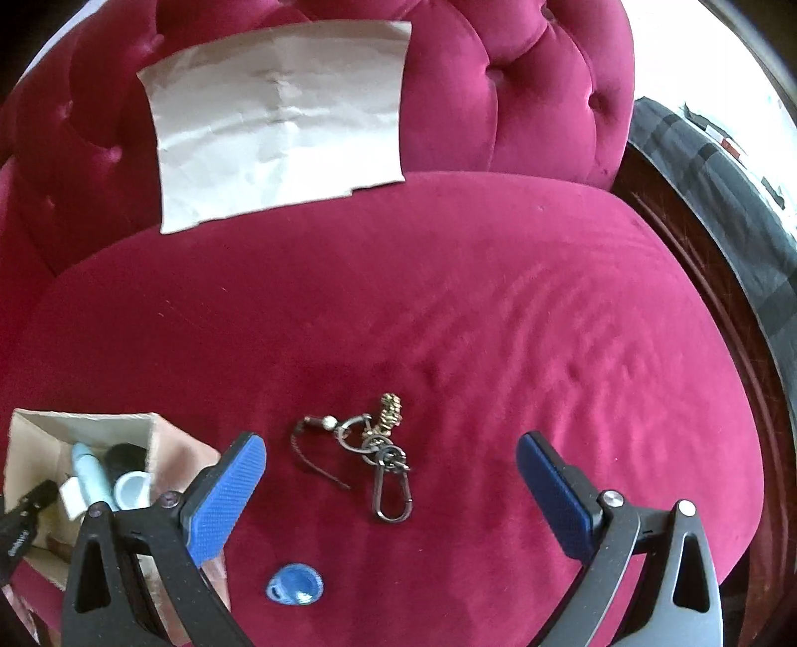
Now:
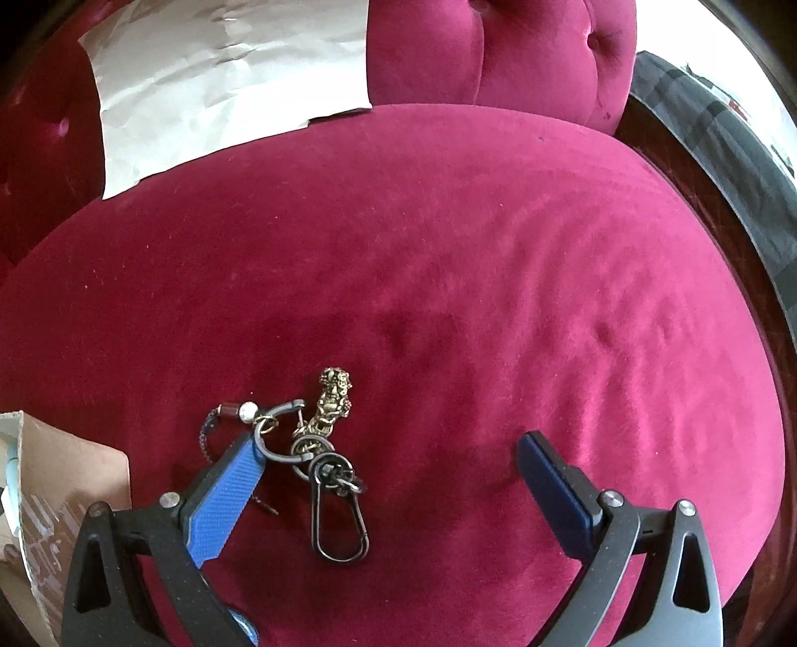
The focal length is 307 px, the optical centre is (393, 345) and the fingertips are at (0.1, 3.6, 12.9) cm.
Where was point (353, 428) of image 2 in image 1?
[402, 432]
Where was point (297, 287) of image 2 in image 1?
[356, 337]
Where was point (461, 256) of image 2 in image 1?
[473, 317]
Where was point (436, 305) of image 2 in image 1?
[455, 353]
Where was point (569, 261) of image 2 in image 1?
[552, 318]
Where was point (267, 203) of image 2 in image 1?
[327, 269]
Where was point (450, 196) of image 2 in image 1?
[466, 268]
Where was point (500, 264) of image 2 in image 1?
[501, 323]
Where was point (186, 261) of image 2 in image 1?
[261, 308]
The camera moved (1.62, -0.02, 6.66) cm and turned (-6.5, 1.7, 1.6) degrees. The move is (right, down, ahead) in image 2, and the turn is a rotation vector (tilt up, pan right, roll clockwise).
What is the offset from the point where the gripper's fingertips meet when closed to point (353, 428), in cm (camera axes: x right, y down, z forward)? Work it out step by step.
In image 1: (402, 432)
Lens distortion: small
With the camera's turn undone = (402, 432) rotated by (6.5, -1.7, -1.6) degrees = (395, 395)
Shift in x = 395 - 353 = 42 px
Pixels from centre = 395 - 393 = 2 px
Depth = (focal length * move right - pixels from centre * move ahead) / shift = (307 * 1.62 - 2 * 6.66) / 42 = (497.34 - 13.32) / 42 = 484.02 / 42 = 11.5 cm
Right of the camera = (x - centre x) * depth / focal length = (353 - 393) * 11.5 / 307 = -1.5 cm
Down from the camera = (y - centre y) * depth / focal length = (428 - 345) * 11.5 / 307 = 3.1 cm
Offset = (right, down, depth) - fingertips = (-1.5, 3.1, 11.5) - (0.1, 3.6, 12.9) = (-1.6, -0.5, -1.4) cm
Would closing now pinch that exact spot? yes
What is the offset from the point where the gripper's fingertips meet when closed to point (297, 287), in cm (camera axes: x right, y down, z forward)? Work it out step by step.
In image 1: (356, 337)
Lens distortion: too large to triangulate
Estimated depth: about 14.0 cm
Right of the camera: about -4.6 cm
Down from the camera: about -2.8 cm
Offset = (right, down, depth) - fingertips = (-4.6, -2.8, 14.0) - (0.1, 3.6, 12.9) = (-4.7, -6.4, 1.1) cm
Would closing now pinch that exact spot? no
